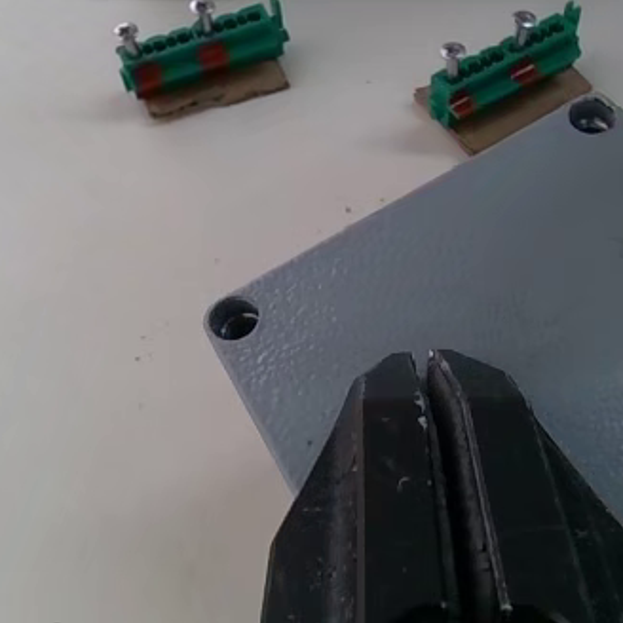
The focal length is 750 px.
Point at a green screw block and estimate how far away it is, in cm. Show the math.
Location: (506, 67)
Endpoints: (430, 108), (576, 30)
Apparent span = √((576 - 430)² + (108 - 30)²) = 166 px
Physical span ≈ 4.6 cm
Depth = focal length · physical span / apparent span = 750 · 4.6 / 166 = 20.8 cm
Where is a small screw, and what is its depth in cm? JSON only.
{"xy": [454, 52], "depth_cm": 19.0}
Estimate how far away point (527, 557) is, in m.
0.060
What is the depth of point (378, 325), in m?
0.110
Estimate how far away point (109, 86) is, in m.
0.219
